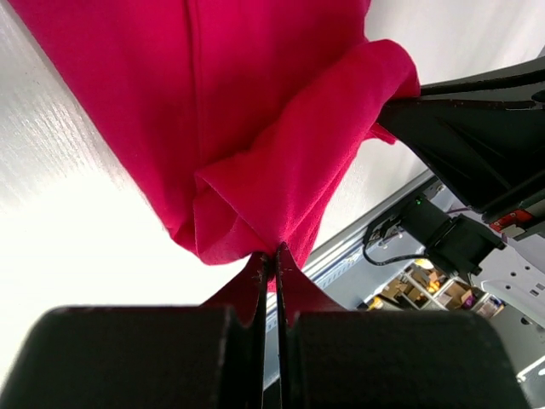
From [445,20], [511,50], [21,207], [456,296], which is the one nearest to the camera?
[21,207]

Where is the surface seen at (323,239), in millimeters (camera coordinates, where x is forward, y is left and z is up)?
(423, -64, -47)

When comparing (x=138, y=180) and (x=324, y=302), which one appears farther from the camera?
(x=138, y=180)

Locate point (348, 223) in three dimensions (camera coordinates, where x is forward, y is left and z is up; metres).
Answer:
(0.447, -0.102, -0.029)

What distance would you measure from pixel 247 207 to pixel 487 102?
12.5cm

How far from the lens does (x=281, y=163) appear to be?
149 mm

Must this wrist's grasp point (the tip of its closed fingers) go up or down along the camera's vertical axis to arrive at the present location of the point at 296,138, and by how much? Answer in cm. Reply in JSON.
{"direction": "up", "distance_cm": 4.7}

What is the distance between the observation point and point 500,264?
1.495 feet

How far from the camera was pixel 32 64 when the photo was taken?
0.117m

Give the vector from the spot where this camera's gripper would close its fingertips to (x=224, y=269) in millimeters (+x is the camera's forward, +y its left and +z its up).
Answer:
(156, 43, -44)

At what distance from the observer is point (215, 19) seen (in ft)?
0.466

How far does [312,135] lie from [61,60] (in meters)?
0.102

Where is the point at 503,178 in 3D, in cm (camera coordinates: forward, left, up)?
(17.1, -12.0, 1.2)

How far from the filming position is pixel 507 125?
15.6cm

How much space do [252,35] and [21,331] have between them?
0.699ft

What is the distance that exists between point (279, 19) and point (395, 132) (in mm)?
90

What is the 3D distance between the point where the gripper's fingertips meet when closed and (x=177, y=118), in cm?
7.6

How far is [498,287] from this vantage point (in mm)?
448

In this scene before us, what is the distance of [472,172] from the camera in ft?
0.595

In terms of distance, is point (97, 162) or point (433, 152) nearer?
point (97, 162)

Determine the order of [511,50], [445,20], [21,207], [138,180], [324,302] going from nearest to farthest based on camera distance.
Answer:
[324,302], [21,207], [138,180], [445,20], [511,50]

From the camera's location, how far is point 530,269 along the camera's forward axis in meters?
0.439

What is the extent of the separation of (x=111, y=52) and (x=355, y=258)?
0.501 m

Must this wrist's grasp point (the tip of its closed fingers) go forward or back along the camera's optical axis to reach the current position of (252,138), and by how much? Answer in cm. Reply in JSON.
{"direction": "forward", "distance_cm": 5.4}

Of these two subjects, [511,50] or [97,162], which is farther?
[511,50]

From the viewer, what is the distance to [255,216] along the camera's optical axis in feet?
0.461
